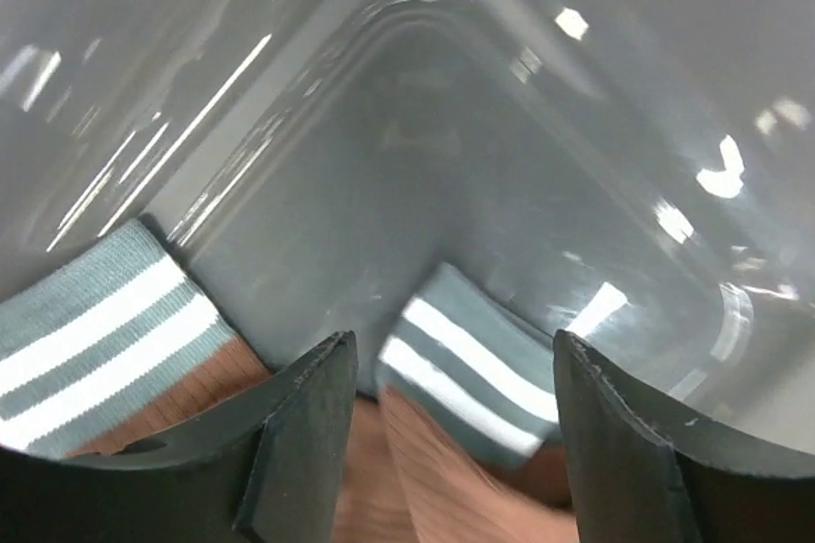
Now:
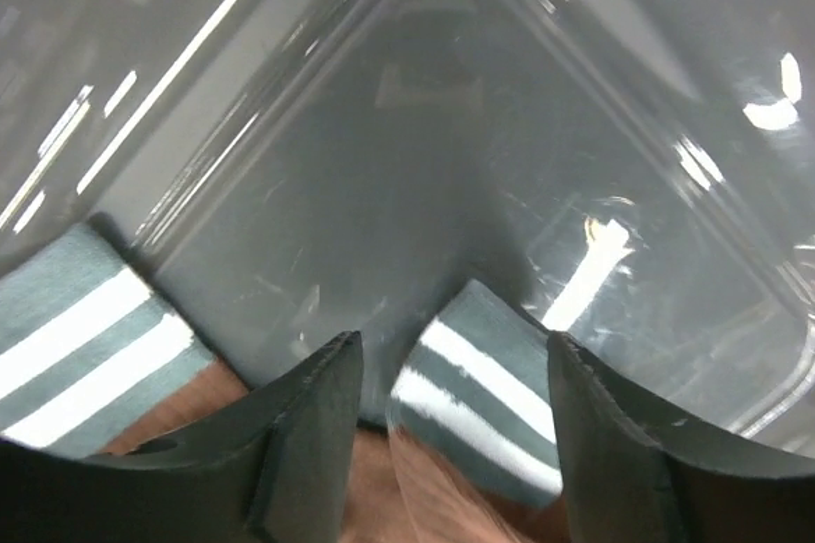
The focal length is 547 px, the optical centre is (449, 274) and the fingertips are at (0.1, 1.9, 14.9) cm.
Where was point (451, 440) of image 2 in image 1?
[432, 404]
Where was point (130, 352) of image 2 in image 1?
[165, 328]
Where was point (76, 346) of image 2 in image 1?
[121, 323]
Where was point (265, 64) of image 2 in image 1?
[280, 98]
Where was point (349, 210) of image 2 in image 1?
[346, 208]
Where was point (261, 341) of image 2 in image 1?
[273, 316]
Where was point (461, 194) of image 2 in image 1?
[436, 197]
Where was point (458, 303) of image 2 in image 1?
[434, 283]
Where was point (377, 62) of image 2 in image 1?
[368, 97]
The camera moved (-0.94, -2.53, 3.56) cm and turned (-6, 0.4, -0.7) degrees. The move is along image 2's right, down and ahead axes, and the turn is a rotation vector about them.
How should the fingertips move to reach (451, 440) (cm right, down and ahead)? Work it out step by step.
Same point in image 1: (432, 404)
Lens distortion: small
With the camera's turn undone = (432, 404) rotated by (6, -0.4, 0.7) degrees = (427, 345)
Disparity in y = 345 - 440 = -95 px
Pixels from centre = 345 - 274 = 71 px
Depth = (focal length × move down - pixels from centre × move ahead) / disparity = (547 × (-2.53) - 71 × 3.56) / (-95) = (-1383.91 - 252.76) / (-95) = -1636.67 / (-95) = 17.2 cm
Right of the camera = (x - centre x) × depth / focal length = (451 - 449) × 17.2 / 547 = 0.1 cm
Down from the camera = (y - centre y) × depth / focal length = (440 - 274) × 17.2 / 547 = 5.2 cm
Offset = (right, down, depth) - fingertips = (0.1, 5.2, 17.2) - (0.1, 1.9, 14.9) = (0.0, 3.3, 2.3) cm
If I closed now, would that point be between the fingertips? no
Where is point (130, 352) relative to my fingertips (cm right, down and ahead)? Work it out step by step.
Same point in image 1: (165, 328)
Lens distortion: small
With the camera's turn undone = (165, 328) rotated by (6, -0.4, 0.7) degrees = (161, 267)
Disparity in y = 267 - 352 = -85 px
Pixels from centre = 267 - 274 = -7 px
Depth = (focal length × move down - pixels from centre × move ahead) / disparity = (547 × (-2.53) - (-7) × 3.56) / (-85) = (-1383.91 - (-24.92)) / (-85) = -1358.99 / (-85) = 16.0 cm
Right of the camera = (x - centre x) × depth / focal length = (130 - 449) × 16.0 / 547 = -9.3 cm
Down from the camera = (y - centre y) × depth / focal length = (352 - 274) × 16.0 / 547 = 2.3 cm
Offset = (right, down, depth) - fingertips = (-9.3, 2.3, 16.0) - (0.1, 1.9, 14.9) = (-9.4, 0.4, 1.1) cm
If I closed now, would that point be between the fingertips? no
